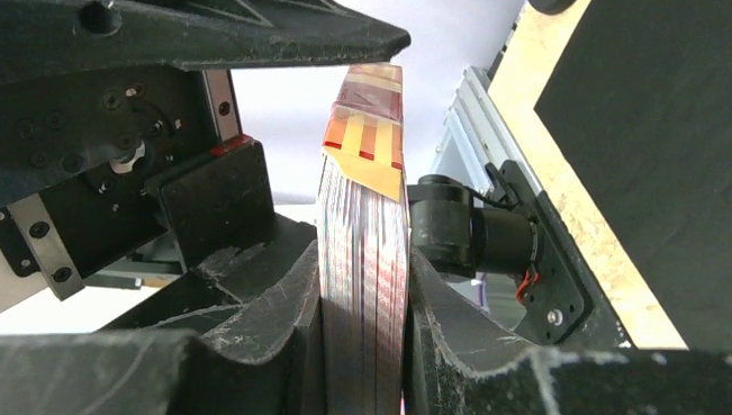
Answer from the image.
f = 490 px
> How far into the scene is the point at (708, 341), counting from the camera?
29.9 centimeters.
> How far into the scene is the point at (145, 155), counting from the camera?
18.5 centimeters.
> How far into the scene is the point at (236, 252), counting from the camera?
21.1 centimeters.
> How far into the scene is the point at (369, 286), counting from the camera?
9.4 centimeters.
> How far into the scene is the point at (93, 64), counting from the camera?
12.6 centimeters.
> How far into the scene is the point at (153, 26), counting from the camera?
12.5 centimeters.
